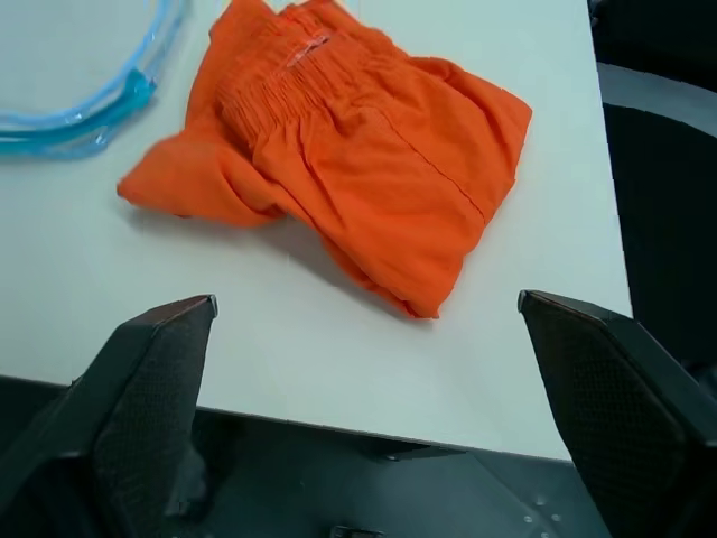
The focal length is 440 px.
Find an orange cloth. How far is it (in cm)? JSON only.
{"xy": [387, 148], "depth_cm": 25.0}
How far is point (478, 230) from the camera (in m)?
0.247
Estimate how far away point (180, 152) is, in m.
0.241
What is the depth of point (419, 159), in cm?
25.1
